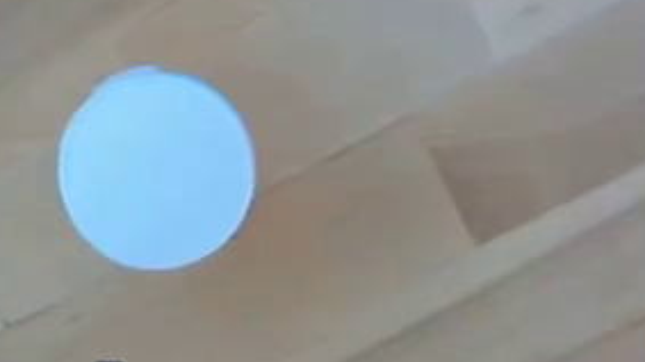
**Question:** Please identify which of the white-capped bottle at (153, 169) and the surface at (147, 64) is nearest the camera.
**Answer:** the white-capped bottle at (153, 169)

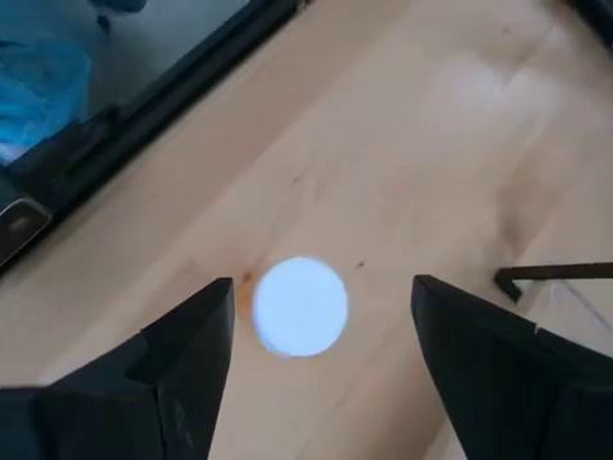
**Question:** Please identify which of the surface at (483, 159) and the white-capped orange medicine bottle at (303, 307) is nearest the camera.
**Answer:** the white-capped orange medicine bottle at (303, 307)

